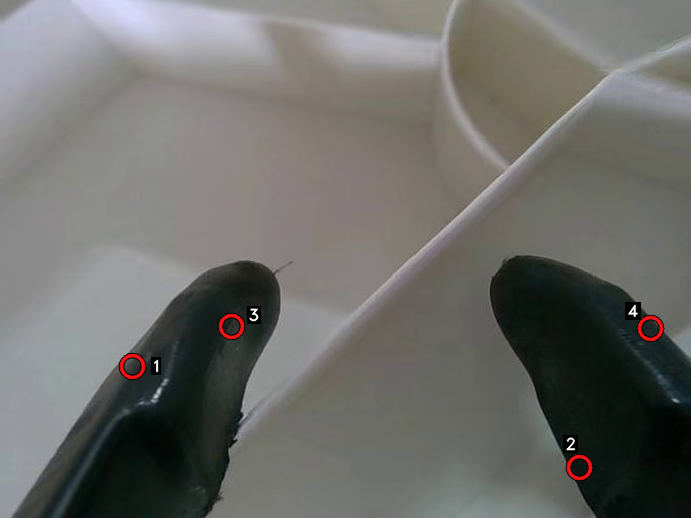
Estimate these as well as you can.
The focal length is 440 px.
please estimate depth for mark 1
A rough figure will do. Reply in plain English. From the lens, mark 1 is about 6 cm away.
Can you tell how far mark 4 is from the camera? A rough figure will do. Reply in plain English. Mark 4 lies at roughly 7 cm from the camera.
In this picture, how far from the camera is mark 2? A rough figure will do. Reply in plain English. The range from the camera to mark 2 is 7 cm.
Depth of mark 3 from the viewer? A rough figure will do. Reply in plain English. Mark 3 lies at roughly 8 cm from the camera.
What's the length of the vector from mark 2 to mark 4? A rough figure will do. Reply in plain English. Measured in 3D, the distance from mark 2 to mark 4 is 3 cm.
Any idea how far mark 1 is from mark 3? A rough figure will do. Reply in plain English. From mark 1 to mark 3 it is 2 cm.
